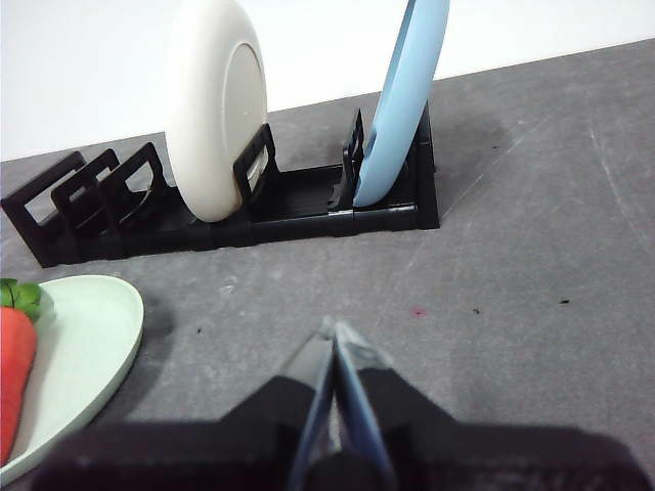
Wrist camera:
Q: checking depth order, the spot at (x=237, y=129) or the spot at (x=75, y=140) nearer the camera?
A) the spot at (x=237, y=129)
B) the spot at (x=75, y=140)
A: A
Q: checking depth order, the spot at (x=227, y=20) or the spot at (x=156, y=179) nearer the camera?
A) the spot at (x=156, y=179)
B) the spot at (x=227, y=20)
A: B
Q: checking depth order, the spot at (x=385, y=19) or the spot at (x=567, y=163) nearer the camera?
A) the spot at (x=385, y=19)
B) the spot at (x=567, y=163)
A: B
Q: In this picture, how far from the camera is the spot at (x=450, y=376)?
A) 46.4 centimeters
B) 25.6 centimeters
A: B
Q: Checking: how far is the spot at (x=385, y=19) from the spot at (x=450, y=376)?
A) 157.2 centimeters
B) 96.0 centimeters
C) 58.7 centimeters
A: C
